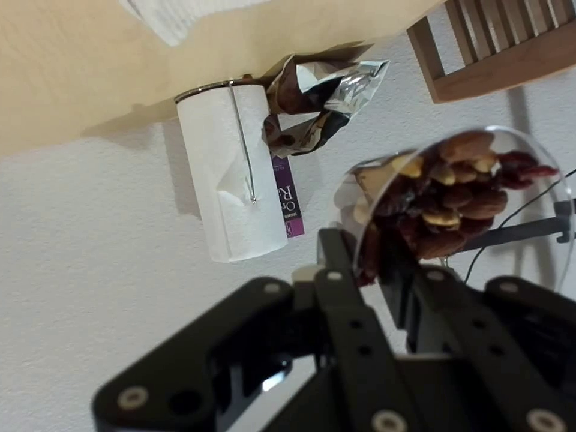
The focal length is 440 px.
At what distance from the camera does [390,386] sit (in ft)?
0.251

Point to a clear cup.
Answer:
(567, 206)

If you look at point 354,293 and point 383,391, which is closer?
point 383,391

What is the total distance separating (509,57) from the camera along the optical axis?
72.5 cm

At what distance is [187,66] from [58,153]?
535 mm

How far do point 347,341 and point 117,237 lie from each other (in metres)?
0.964

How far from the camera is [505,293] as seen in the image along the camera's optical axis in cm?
11.8

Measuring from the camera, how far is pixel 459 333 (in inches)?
3.75

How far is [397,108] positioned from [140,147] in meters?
0.594

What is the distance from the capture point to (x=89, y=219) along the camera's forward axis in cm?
96.6

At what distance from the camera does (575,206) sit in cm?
75.6

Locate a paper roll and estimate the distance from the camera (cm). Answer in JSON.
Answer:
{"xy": [232, 180], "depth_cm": 73.4}

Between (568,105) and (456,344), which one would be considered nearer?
(456,344)

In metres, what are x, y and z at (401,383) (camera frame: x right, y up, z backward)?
(0.020, -0.030, -0.078)

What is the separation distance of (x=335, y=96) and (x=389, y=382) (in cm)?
63.6

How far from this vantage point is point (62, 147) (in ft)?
3.104

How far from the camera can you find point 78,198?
960mm

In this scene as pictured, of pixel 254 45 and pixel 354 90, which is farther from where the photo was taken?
pixel 354 90

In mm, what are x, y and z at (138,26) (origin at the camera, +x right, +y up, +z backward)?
(-130, 164, -381)
